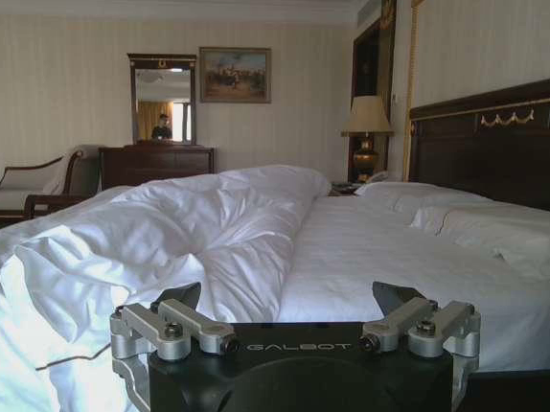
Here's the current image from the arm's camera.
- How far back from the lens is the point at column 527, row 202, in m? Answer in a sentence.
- Relative to the camera, the point at column 527, row 202 sits at a depth of 1.6 metres.
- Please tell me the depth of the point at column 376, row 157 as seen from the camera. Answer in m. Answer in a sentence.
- The point at column 376, row 157 sits 3.1 metres from the camera.
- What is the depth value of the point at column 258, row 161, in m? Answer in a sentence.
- The distance between the lens and the point at column 258, row 161 is 4.3 metres.
